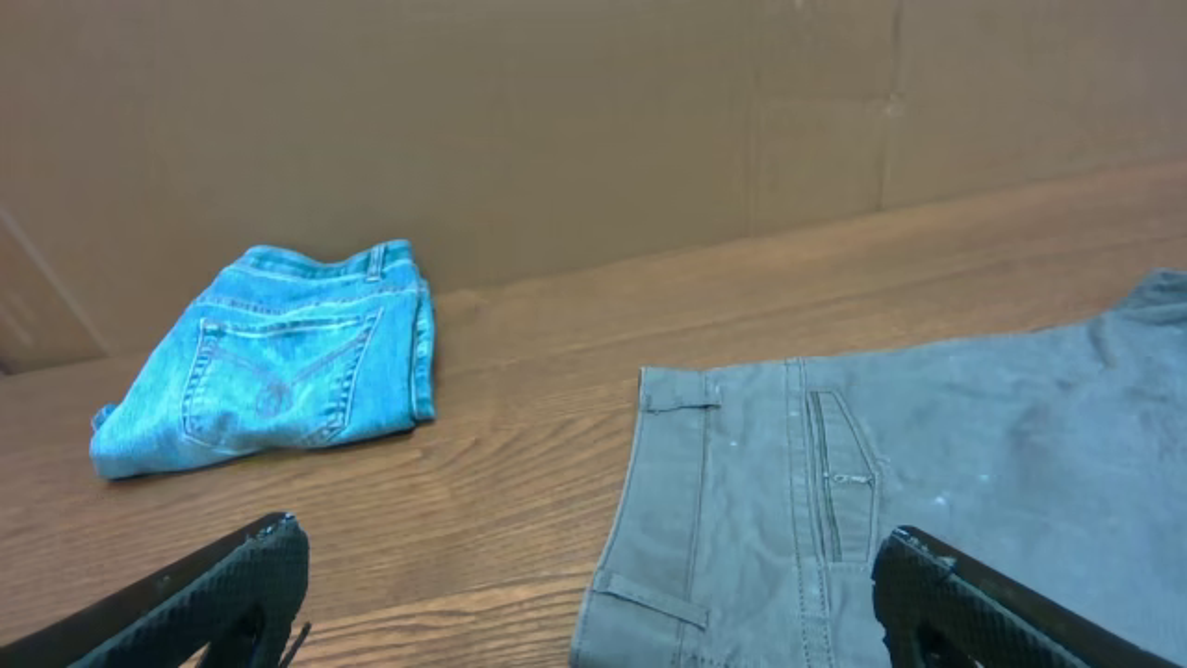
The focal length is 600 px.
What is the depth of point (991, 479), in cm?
31.0
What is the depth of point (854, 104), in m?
0.580
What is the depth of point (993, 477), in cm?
31.1
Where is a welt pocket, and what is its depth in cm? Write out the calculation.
Pixel: (839, 453)
Edges: (810, 477), (875, 474)
Apparent size = √((875 − 810)² + (477 − 474)²) = 65 px
Physical size ≈ 3.5 cm
Depth = focal length × physical size ÷ apparent size = 600 × 3.5 ÷ 65 = 32.3 cm
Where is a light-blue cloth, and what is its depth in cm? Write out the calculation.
Pixel: (290, 362)
Edges: (141, 371), (432, 324)
Apparent size = √((432 − 141)² + (371 − 324)²) = 295 px
Physical size ≈ 21.8 cm
Depth = focal length × physical size ÷ apparent size = 600 × 21.8 ÷ 295 = 44.3 cm
